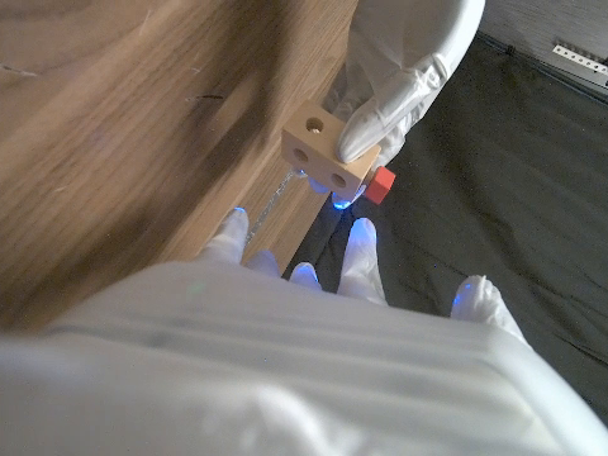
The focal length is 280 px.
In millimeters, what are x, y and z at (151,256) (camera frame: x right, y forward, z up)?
(-120, 241, -22)

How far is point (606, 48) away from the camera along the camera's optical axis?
125.9 centimetres

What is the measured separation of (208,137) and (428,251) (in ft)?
1.848

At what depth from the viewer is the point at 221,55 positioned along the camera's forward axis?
21.5cm

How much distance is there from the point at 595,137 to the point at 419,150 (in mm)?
522

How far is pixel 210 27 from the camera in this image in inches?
7.76

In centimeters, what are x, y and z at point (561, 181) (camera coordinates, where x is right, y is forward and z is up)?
(69.1, 69.5, 11.4)

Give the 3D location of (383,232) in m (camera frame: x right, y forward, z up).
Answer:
(0.193, 0.665, -0.011)

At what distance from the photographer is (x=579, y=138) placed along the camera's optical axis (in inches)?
28.97

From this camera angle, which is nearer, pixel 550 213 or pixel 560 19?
pixel 550 213

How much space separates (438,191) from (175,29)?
670 mm

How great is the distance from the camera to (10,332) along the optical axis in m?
0.171

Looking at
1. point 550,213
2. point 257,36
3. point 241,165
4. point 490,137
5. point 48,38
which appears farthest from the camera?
point 490,137

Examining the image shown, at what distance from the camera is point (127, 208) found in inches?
7.91

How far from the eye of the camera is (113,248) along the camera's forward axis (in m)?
0.206

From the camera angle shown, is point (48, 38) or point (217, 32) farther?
point (217, 32)

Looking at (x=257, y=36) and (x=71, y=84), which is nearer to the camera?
(x=71, y=84)

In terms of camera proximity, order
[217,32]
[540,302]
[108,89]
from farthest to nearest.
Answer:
[540,302] > [217,32] > [108,89]

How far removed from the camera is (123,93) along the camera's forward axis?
0.549ft

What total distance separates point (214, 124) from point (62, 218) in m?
0.117

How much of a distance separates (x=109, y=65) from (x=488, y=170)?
81.3cm

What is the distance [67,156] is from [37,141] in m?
0.014

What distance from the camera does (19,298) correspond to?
0.547 feet
